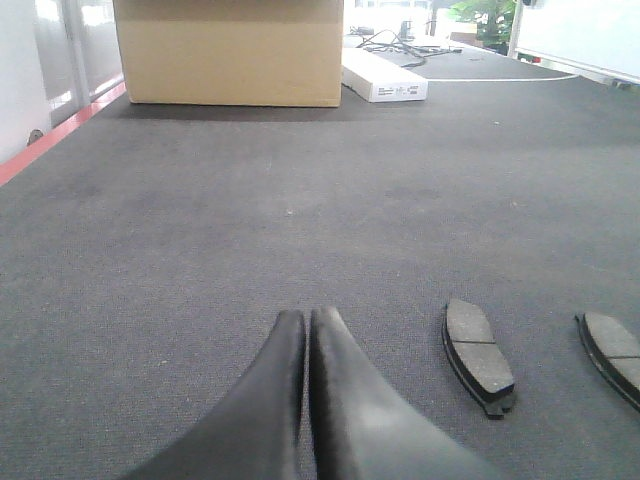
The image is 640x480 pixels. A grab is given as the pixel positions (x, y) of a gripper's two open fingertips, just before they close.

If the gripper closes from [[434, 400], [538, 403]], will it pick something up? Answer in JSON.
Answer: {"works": false, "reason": "slips"}

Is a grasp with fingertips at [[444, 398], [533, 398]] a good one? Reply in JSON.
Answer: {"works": false, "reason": "off_balance"}

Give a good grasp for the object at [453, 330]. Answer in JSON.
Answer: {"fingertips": [[429, 349], [508, 351]]}

